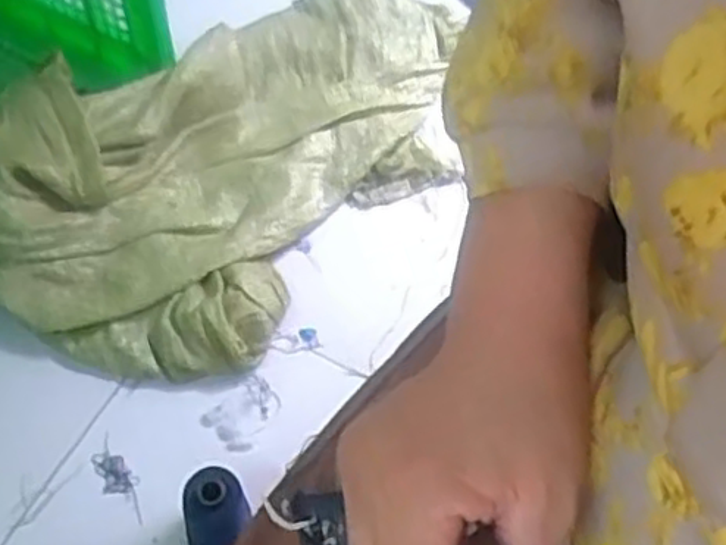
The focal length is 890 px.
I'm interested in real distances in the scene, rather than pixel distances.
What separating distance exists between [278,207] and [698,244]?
2.557 ft

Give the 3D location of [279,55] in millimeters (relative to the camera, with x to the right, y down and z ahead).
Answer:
(-100, -253, 1085)

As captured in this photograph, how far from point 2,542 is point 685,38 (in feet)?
2.570

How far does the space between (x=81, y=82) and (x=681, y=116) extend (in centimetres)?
102.9

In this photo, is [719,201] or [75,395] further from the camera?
[75,395]

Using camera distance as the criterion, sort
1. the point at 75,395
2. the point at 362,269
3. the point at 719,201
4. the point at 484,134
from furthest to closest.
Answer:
the point at 362,269 > the point at 75,395 > the point at 484,134 > the point at 719,201

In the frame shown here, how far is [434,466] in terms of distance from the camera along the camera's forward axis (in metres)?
0.281

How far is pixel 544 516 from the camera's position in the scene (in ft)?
0.924

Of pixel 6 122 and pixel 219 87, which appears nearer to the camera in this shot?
pixel 6 122

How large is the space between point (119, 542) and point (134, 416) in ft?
0.420

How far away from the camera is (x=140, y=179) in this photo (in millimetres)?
991

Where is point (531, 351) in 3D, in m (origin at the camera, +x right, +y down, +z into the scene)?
(0.058, 0.028, 0.311)

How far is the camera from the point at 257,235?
3.127 feet

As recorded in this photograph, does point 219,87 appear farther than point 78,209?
Yes

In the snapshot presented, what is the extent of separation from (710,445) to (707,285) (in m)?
0.041

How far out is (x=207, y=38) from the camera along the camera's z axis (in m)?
1.034

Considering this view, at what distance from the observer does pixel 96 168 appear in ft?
3.157

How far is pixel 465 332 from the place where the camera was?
13.03 inches

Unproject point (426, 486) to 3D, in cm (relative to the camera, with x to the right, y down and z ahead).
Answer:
(2.0, 6.8, 27.5)

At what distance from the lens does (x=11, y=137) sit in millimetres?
908

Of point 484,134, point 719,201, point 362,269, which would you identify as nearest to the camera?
point 719,201

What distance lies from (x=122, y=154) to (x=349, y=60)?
306 millimetres

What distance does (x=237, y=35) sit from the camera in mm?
1068
